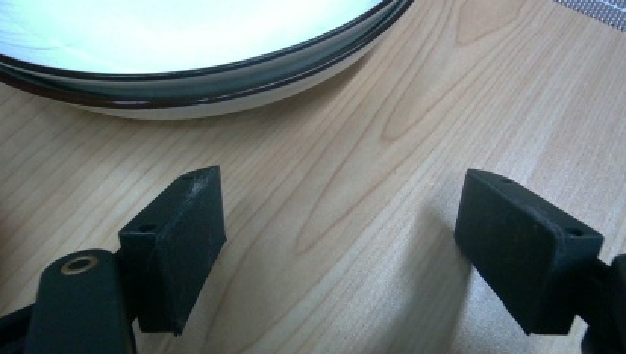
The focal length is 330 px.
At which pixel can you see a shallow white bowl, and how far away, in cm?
(179, 43), 12.0 cm

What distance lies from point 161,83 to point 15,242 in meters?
0.073

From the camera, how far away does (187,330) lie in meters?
0.090

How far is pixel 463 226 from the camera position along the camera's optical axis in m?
0.091

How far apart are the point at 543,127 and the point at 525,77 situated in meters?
0.023

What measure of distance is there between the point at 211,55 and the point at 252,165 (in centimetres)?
4.3

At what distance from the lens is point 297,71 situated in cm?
8.8

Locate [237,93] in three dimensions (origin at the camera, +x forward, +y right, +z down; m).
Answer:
(0.085, -0.020, -0.022)

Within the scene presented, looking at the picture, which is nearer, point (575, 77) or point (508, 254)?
point (508, 254)

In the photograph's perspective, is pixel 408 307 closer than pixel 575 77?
Yes

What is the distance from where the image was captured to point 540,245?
61 millimetres

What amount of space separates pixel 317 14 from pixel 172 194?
8.7 cm

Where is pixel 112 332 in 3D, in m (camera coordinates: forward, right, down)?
(0.048, -0.029, 0.023)

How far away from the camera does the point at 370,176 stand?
0.111 metres

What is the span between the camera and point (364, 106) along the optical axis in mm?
123

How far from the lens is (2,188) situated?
0.353 ft

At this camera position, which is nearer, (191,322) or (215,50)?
(191,322)

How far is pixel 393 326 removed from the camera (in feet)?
0.301
